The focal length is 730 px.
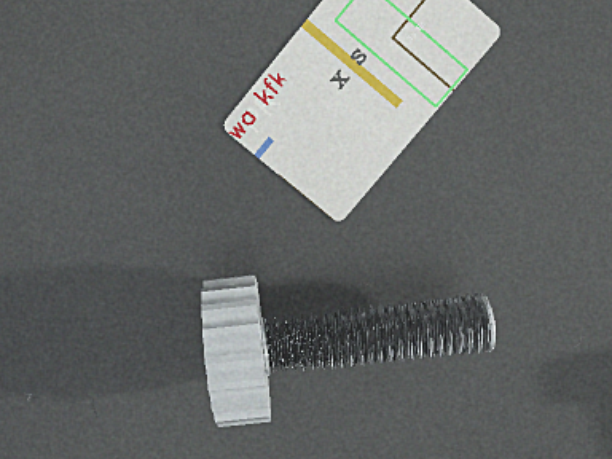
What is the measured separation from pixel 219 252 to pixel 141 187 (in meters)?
0.036

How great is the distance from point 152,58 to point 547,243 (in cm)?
15.3

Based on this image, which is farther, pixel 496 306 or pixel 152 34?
pixel 496 306

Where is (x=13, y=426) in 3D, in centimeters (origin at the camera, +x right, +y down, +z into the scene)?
(-10.8, 7.3, 26.4)

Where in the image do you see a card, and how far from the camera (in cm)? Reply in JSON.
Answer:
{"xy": [362, 75], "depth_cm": 25.2}

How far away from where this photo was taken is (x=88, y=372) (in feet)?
0.862

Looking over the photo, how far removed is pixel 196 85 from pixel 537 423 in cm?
17.5

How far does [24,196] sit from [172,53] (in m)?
0.073

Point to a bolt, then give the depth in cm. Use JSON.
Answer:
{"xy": [322, 340], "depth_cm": 23.3}

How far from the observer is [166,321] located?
0.859 feet

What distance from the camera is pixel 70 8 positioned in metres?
0.242

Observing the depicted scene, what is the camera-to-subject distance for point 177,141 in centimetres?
25.2

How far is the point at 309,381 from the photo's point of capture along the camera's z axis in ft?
0.882

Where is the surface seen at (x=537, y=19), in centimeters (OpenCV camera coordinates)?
(7.8, -7.1, 25.3)

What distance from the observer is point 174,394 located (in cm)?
26.6

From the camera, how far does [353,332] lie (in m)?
0.237

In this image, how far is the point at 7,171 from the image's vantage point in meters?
0.249
